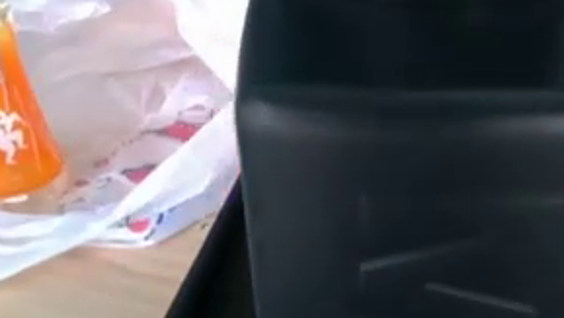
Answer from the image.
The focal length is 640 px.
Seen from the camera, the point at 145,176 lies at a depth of 53.2 centimetres.
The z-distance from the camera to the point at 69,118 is 63.5 centimetres.
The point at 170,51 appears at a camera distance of 64.2 centimetres.
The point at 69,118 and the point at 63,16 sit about 10.0 centimetres from each other.
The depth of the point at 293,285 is 6.0 centimetres.
